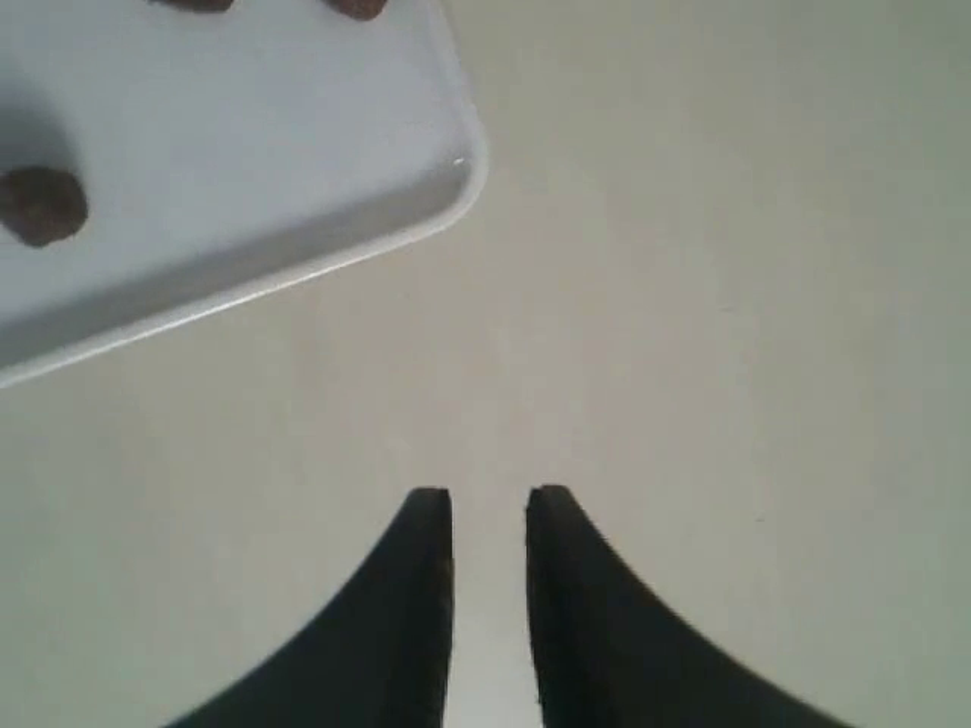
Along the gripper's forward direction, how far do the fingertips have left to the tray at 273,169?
approx. 175 mm

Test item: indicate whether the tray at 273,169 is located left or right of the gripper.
left

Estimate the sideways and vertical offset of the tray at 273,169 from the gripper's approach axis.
left: 75 mm, up: 35 mm

